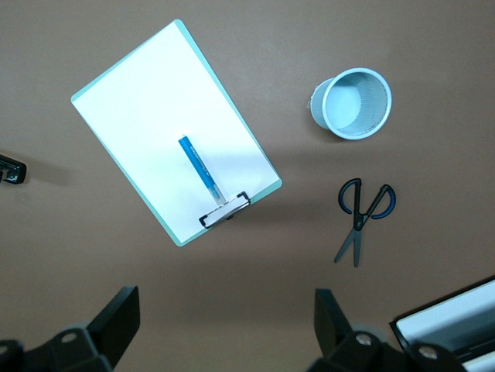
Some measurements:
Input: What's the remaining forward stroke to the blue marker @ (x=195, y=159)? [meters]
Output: Approximately 0.339 meters.
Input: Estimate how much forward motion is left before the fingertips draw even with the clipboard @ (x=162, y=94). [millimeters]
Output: Around 340 millimeters forward.
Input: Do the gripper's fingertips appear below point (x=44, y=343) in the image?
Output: No.
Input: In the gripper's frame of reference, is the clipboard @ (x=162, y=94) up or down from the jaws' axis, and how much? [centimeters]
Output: Move the gripper 17.1 centimeters up.
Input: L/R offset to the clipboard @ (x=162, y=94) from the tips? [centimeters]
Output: Close to 12.6 centimeters left.
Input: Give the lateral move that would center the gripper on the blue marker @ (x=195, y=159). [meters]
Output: 0.075 meters left.
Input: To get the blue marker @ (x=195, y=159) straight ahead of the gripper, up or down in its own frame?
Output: Move the gripper up.
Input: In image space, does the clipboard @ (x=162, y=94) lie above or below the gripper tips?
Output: The clipboard @ (x=162, y=94) appears above the gripper tips in the image.
